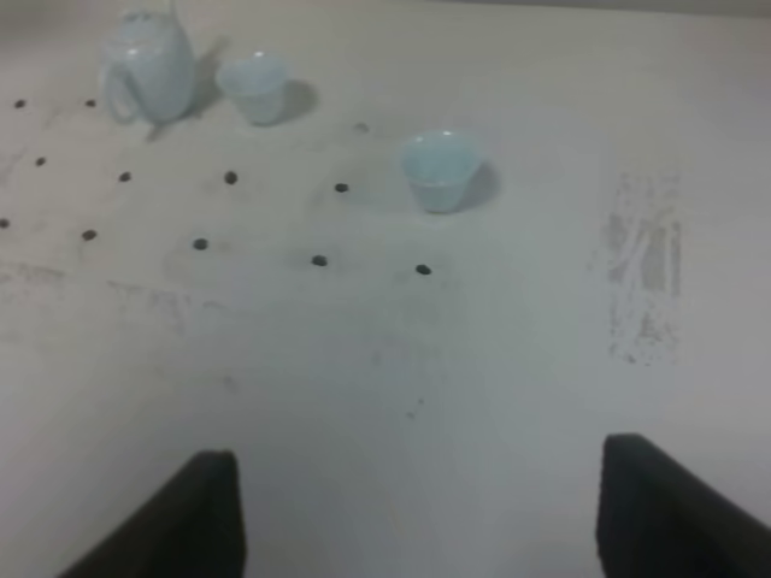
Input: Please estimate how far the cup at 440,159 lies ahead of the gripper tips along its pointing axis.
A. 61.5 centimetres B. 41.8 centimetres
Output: B
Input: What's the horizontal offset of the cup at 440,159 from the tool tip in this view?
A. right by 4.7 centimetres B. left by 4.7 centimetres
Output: A
